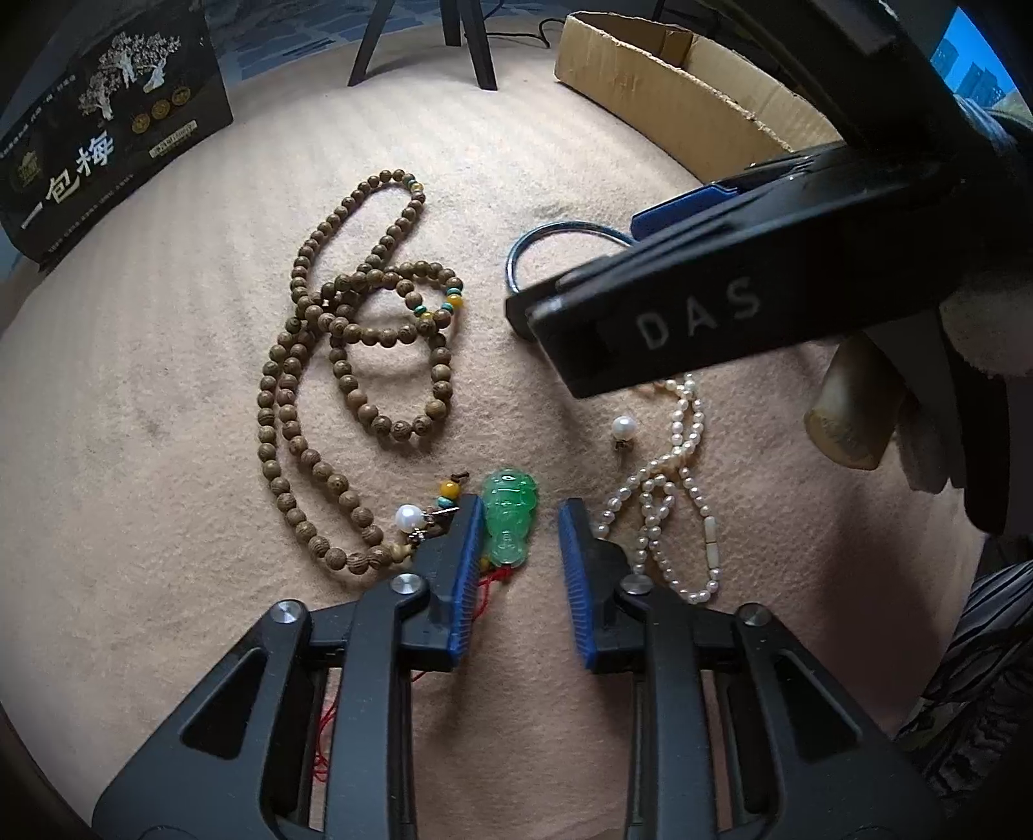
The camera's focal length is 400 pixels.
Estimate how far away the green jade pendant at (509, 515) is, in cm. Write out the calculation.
Actual size ≈ 3.1 cm
Edge pixels: (509, 468), (509, 566)
Size in the image = 566 - 468 = 98 px
Distance from the camera = focal length * actual size / size in the image = 400 * 3.1 / 98 = 12.7 cm
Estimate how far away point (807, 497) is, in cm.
13.3
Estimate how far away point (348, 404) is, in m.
0.125
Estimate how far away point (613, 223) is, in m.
0.174
